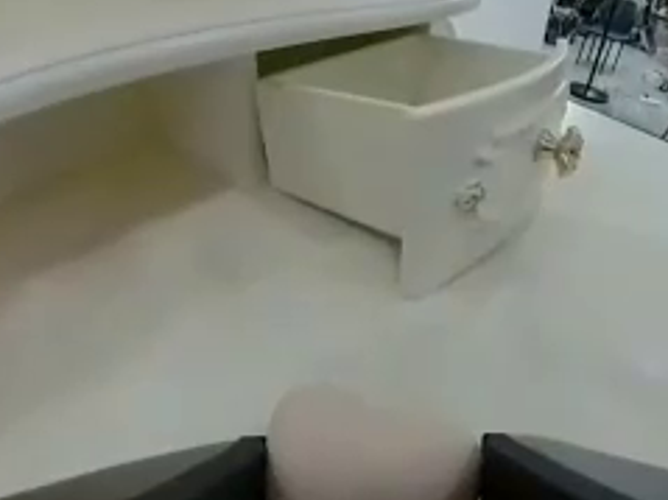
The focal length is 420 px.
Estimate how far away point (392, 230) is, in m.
0.18
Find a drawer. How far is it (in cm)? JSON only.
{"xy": [423, 141], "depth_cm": 14.1}
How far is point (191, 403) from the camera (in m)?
0.13
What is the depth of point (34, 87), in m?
0.10
